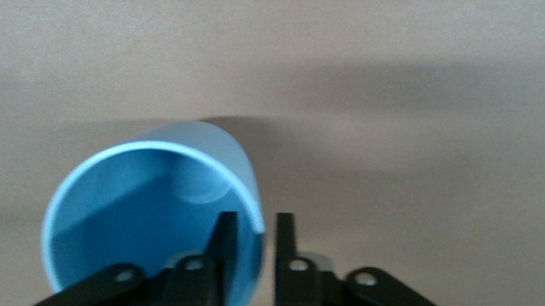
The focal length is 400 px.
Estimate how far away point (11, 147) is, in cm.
23.4
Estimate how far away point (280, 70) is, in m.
0.24
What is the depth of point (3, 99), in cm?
23.0
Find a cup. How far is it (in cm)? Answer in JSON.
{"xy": [141, 203], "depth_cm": 20.5}
